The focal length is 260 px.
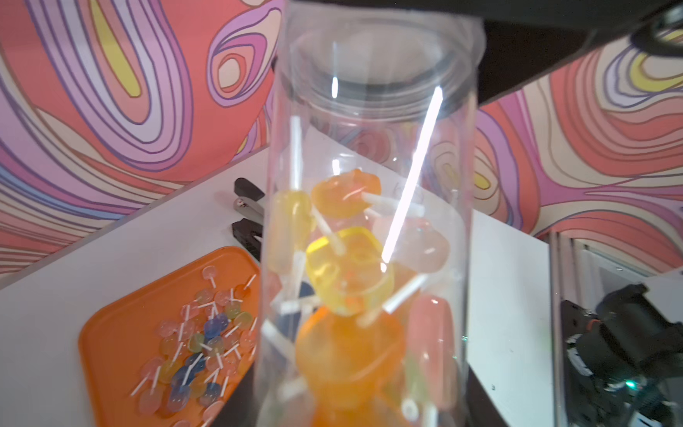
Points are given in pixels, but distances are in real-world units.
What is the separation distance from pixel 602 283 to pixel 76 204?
987 millimetres

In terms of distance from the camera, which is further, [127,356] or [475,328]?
[475,328]

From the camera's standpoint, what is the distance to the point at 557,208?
61.0 cm

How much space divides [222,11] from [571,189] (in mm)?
813

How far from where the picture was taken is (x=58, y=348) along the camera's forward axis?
320mm

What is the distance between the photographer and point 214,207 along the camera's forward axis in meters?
0.521

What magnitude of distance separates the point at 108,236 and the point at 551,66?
1.943 feet

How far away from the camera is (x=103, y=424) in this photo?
0.276 m

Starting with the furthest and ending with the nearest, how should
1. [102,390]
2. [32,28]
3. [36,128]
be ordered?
[36,128]
[32,28]
[102,390]

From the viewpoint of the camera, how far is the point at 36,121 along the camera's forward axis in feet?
1.151

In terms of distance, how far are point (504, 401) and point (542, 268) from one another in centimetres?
29.7

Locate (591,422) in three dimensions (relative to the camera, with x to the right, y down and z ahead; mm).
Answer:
(327, 256, 349)

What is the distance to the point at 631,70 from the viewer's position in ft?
1.462

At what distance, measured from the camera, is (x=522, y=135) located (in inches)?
22.55

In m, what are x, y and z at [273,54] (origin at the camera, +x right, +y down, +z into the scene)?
(-0.173, -0.380, 0.651)

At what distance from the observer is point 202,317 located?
0.364 m

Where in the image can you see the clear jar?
(368, 220)

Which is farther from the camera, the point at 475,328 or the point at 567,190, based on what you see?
the point at 567,190
